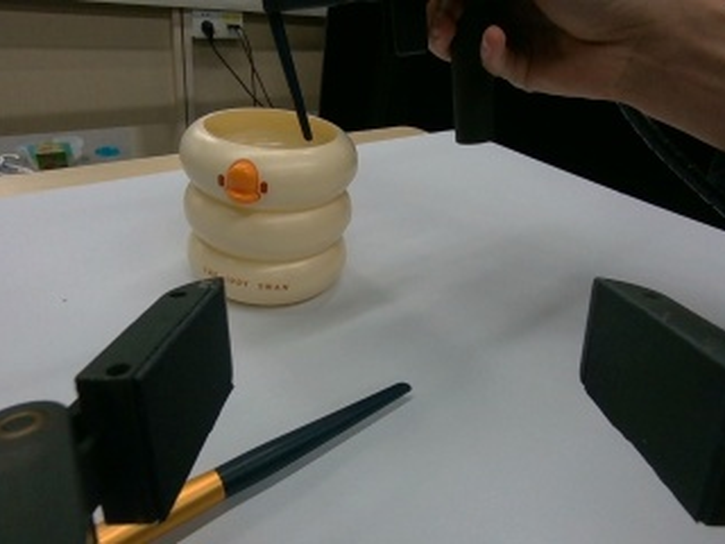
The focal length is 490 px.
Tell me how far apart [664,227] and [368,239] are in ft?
1.073

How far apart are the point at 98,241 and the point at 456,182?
355 mm

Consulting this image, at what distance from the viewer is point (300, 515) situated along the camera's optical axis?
0.632ft

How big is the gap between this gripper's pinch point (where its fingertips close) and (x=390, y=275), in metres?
0.243

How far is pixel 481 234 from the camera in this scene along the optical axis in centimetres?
43.2

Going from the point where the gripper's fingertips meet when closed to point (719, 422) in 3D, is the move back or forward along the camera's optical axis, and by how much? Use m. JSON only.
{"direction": "back", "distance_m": 0.046}

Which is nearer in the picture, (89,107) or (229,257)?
(229,257)

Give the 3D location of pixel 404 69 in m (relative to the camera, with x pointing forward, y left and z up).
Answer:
(1.397, -0.120, 0.578)

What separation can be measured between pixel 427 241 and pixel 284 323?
0.164m

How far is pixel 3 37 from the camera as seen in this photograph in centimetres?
123.8

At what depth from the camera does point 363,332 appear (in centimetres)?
29.6

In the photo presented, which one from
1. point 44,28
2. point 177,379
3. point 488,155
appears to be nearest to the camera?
point 177,379

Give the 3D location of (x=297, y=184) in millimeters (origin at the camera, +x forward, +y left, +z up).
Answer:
(260, 34, 46)

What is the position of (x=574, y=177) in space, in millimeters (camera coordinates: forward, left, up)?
(607, -263, 117)

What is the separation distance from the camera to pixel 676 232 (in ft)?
1.628

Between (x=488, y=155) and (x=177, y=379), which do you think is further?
(x=488, y=155)

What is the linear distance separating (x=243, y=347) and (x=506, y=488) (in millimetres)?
150

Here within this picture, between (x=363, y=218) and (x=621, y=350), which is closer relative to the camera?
(x=621, y=350)

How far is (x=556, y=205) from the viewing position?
51.9 centimetres

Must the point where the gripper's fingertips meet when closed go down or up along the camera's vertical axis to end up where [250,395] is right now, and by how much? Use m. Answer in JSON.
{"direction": "down", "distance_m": 0.053}

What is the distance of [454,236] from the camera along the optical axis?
0.422m

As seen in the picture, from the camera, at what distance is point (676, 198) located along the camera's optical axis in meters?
0.945

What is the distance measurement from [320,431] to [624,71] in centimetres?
22.8

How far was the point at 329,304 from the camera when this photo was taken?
316 mm

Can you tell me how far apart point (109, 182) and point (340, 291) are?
0.246 meters

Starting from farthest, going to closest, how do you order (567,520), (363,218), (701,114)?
(363,218) > (701,114) > (567,520)

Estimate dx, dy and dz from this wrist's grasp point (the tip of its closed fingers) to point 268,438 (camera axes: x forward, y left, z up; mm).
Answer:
(108, 53, -68)
